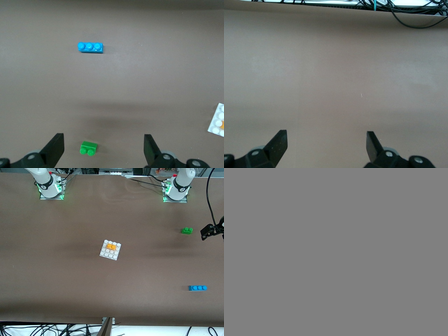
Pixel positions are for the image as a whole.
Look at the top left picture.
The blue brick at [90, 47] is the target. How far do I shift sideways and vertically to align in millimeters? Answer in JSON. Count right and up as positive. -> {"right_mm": -76, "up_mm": 175}
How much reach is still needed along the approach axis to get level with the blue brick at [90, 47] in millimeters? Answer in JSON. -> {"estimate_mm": 364}
